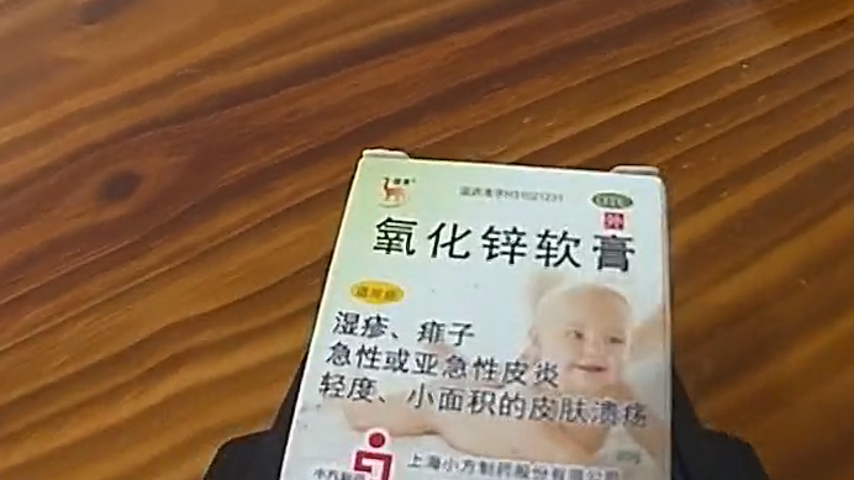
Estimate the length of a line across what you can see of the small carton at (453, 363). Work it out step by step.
Physical size ≈ 4.4 cm
Edge pixels: (308, 353), (669, 380)
Size in pixels = √((669 − 308)² + (380 − 353)²) = 362 px
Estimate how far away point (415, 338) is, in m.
0.089
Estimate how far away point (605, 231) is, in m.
0.100
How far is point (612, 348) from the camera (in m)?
0.090
